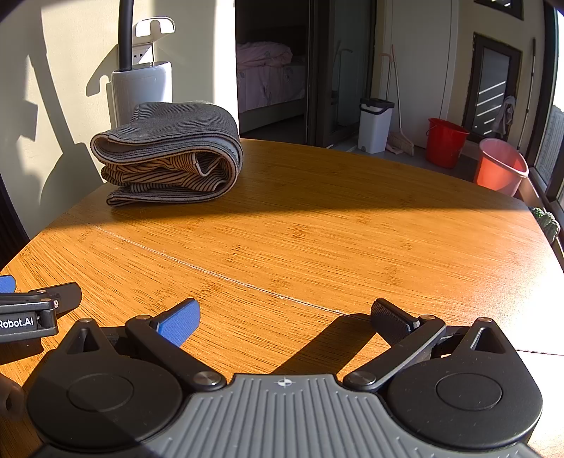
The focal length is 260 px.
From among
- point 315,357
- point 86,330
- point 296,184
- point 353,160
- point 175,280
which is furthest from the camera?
point 353,160

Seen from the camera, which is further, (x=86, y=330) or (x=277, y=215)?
(x=277, y=215)

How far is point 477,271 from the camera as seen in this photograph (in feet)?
0.577

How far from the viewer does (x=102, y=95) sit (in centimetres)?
42.9

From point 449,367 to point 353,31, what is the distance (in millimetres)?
2290

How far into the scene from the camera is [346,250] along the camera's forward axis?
0.198m

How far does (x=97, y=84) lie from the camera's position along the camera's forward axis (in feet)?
1.321

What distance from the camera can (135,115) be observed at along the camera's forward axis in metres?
0.293

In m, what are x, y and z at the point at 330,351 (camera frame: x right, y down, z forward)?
(0.024, 0.062, 0.134)

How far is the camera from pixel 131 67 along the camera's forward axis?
34.1cm

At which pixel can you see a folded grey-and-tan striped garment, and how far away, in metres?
[169,155], 0.215 metres

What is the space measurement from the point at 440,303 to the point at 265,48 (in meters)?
1.976

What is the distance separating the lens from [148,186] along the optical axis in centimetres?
24.9

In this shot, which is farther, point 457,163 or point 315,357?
point 457,163

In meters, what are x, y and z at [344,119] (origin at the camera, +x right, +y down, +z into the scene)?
(0.471, -0.973, 1.929)

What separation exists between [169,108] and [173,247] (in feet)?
0.688

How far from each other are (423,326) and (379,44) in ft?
7.694

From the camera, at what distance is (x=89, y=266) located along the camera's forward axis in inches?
7.10
